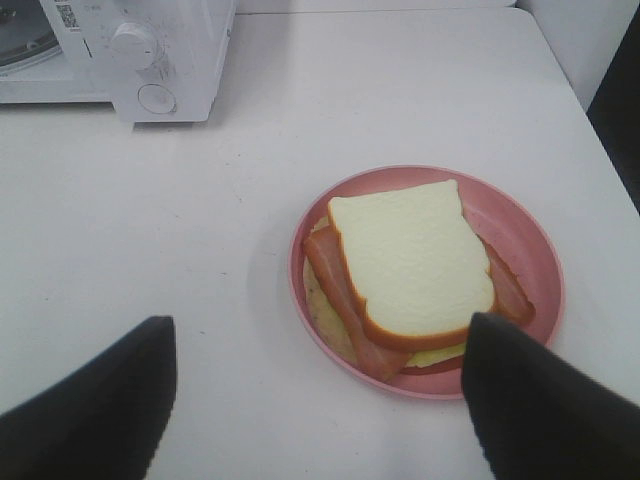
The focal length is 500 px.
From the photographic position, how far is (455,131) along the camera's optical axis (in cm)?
53.1

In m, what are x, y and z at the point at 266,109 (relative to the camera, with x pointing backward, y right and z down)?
(-0.559, -0.059, -0.124)

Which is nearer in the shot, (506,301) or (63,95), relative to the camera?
(506,301)

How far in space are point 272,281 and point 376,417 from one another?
135mm

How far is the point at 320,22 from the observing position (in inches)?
26.63

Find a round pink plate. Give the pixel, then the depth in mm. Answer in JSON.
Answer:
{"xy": [520, 235], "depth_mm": 419}

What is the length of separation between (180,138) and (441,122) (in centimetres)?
28.0

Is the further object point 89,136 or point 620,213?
point 89,136

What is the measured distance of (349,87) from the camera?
0.583 metres

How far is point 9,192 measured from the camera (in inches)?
19.15

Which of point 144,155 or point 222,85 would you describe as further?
point 222,85

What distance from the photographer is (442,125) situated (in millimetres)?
538

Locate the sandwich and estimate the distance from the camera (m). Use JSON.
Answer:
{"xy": [410, 265], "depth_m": 0.361}

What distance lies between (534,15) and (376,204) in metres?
0.458

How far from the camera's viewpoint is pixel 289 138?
527 millimetres

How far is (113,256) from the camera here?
17.11 inches

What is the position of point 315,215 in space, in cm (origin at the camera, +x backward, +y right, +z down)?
(-42.3, -0.3, -0.4)

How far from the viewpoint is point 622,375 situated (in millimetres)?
362

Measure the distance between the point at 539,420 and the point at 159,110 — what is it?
491 millimetres
